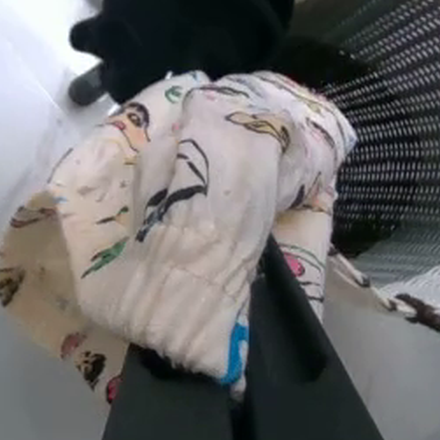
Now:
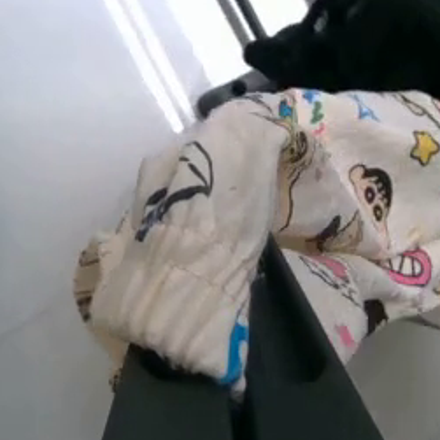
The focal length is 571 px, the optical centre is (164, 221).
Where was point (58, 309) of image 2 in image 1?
out of view
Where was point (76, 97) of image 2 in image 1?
out of view
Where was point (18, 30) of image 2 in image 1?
out of view
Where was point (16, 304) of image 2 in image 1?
out of view
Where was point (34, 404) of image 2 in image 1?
out of view
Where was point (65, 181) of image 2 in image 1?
out of view
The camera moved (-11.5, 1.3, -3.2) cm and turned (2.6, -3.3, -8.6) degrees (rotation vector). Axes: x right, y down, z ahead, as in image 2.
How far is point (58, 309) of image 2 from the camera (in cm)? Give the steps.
Same point in image 1: out of view, so can't triangulate
Depth: about 80.2 cm
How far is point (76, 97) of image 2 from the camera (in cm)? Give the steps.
Same point in image 1: out of view, so can't triangulate
Depth: about 81.6 cm
